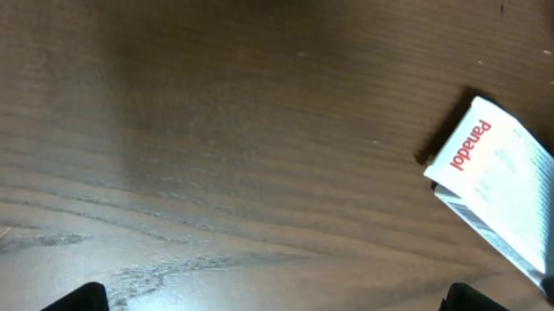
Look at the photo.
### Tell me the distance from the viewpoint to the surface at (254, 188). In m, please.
Approximately 0.210 meters.

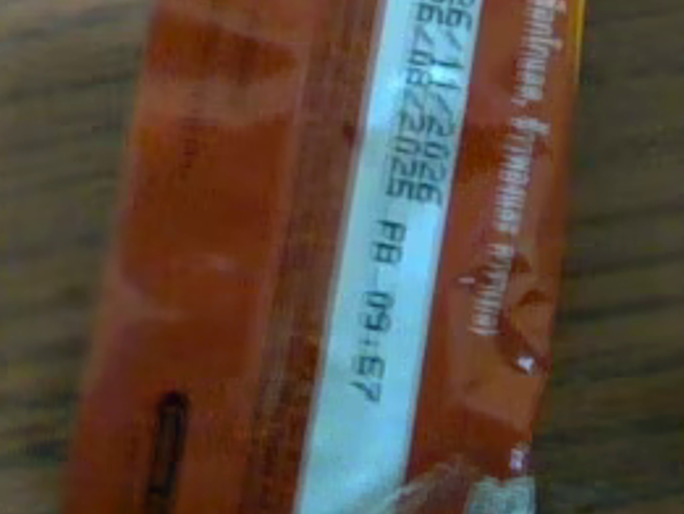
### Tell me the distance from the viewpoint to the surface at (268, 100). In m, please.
Approximately 0.080 meters.

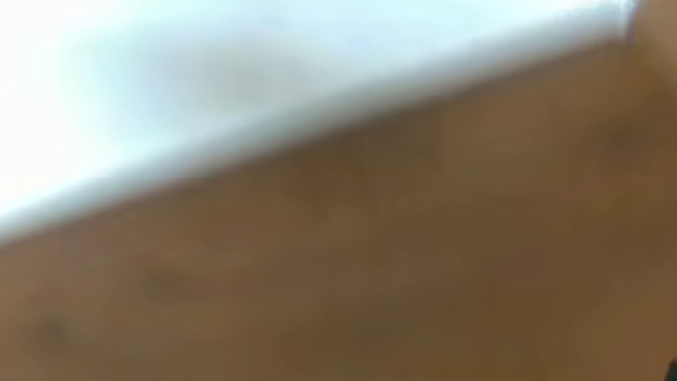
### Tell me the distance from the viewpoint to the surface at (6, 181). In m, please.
Approximately 0.495 meters.

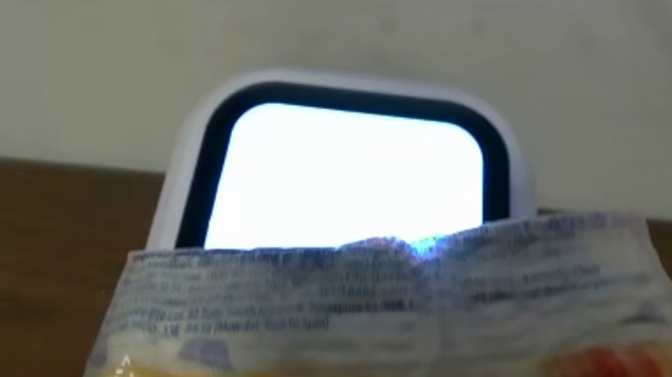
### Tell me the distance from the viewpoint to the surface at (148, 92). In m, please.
Approximately 0.209 meters.

